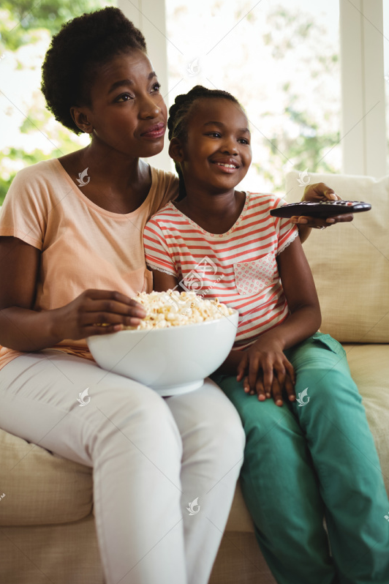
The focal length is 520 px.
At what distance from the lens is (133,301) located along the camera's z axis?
0.92m

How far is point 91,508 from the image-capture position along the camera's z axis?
980mm

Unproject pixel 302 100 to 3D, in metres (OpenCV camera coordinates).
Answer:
(0.47, -0.83, 2.25)

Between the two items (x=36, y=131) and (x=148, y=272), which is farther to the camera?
(x=36, y=131)

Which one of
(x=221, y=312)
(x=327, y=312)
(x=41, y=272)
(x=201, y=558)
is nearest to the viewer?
(x=201, y=558)

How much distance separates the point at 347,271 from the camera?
1.55 meters

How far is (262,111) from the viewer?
224cm

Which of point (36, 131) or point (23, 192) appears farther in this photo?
point (36, 131)

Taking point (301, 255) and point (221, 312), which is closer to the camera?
point (221, 312)

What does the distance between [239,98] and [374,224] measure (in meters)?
0.98

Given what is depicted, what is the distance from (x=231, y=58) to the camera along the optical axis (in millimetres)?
2171

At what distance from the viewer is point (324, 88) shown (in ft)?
7.36

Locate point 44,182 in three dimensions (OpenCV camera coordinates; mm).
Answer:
(-342, -250, 1192)

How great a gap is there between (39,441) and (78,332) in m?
0.23

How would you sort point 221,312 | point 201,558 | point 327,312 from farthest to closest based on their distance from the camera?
point 327,312
point 221,312
point 201,558

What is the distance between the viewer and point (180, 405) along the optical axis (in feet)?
3.27

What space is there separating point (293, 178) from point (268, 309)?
0.57 m

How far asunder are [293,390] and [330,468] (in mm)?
183

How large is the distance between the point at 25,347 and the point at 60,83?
64 centimetres

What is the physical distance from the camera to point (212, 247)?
126 centimetres

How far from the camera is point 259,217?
4.25 feet

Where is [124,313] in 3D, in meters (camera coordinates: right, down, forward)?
(-0.12, 0.04, 0.90)

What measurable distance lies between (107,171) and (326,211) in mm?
539
